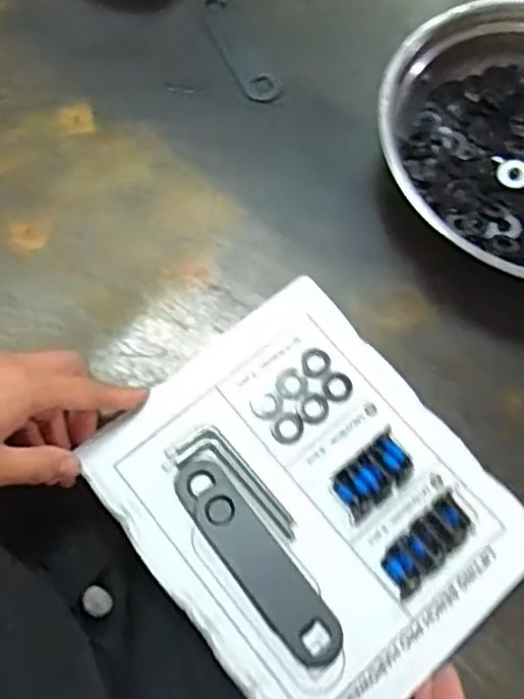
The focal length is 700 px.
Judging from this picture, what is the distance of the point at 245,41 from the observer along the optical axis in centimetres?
54.1

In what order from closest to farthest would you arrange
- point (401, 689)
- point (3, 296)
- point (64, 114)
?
point (401, 689) → point (3, 296) → point (64, 114)

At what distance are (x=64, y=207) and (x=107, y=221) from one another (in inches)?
1.28

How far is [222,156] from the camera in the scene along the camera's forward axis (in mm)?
515

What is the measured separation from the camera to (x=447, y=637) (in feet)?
1.291

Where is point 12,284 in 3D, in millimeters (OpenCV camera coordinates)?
(-164, -44, 470)

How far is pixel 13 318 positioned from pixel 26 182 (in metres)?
0.106

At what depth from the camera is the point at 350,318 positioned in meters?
0.470

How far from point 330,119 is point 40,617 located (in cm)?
38.1

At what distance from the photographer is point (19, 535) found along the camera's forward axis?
16.79 inches

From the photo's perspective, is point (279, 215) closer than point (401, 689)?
No

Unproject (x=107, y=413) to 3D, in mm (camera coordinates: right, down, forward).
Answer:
(-94, 38, 439)

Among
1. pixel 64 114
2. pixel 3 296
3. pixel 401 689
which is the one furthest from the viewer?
pixel 64 114

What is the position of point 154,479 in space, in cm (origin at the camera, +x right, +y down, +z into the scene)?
(-6.3, 7.6, 42.5)

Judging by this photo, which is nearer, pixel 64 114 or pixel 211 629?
pixel 211 629

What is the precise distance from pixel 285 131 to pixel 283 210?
0.066 m

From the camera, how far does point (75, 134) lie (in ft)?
1.693

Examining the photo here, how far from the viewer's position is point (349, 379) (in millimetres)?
448

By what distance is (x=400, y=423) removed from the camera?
438 mm

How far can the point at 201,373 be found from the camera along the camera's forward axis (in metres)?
0.450

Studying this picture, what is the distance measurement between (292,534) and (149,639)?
0.409 feet

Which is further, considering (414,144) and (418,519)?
(414,144)

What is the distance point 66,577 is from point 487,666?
250mm
